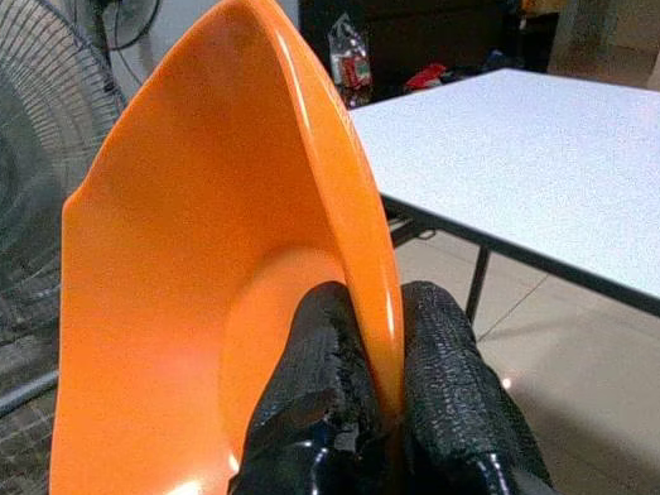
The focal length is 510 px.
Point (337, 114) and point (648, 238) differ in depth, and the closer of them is point (337, 114).
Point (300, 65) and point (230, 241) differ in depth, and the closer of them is point (300, 65).
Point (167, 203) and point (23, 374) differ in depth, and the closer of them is point (167, 203).
